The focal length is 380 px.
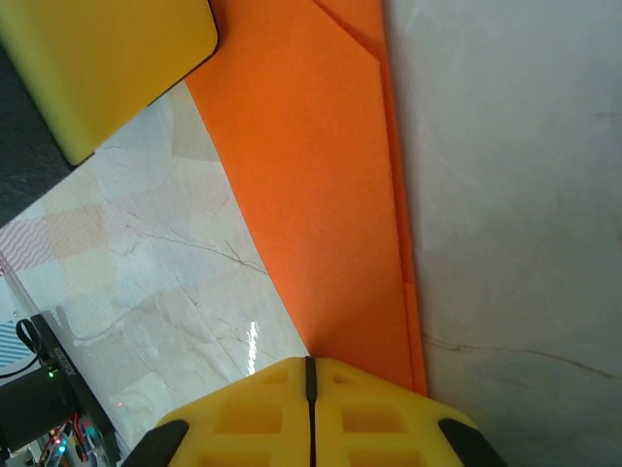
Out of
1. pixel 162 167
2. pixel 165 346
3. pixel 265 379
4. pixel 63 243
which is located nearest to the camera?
pixel 265 379

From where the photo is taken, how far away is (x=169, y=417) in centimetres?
6.4

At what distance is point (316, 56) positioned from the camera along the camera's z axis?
63 millimetres

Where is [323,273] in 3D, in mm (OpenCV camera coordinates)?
(3, 8, 79)

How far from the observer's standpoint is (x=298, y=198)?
3.04 inches

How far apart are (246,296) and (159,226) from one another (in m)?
0.048

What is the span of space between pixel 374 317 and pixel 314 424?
0.073 ft

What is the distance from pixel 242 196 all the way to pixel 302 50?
3.8 centimetres

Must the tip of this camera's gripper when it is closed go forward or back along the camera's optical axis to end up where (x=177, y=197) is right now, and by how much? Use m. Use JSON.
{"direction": "forward", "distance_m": 0.026}

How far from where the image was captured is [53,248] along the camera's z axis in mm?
275

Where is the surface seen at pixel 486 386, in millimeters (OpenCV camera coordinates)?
(30, 25, 64)

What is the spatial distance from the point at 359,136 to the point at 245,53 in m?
0.030

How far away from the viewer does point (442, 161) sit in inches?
2.24

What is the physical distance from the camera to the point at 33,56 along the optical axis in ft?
0.174

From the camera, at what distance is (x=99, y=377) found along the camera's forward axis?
0.305 meters

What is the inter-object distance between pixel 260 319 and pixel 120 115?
0.064 m

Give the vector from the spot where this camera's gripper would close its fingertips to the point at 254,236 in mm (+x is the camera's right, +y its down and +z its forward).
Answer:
(-14, -35, 1)

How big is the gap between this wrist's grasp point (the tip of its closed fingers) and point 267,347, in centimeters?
2.1

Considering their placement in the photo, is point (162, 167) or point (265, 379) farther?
point (162, 167)

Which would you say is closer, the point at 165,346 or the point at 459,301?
the point at 459,301

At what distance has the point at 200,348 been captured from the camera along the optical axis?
14.3 cm

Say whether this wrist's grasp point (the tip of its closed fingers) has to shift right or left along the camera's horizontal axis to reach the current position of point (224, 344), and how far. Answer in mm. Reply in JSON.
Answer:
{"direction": "left", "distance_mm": 29}

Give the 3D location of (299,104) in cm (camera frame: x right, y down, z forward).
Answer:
(-0.1, -2.3, 6.9)

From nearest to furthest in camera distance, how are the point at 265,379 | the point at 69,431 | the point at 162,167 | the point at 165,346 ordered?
the point at 265,379 < the point at 162,167 < the point at 165,346 < the point at 69,431

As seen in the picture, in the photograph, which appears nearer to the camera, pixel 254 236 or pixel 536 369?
pixel 536 369

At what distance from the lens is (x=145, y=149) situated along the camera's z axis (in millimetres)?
124
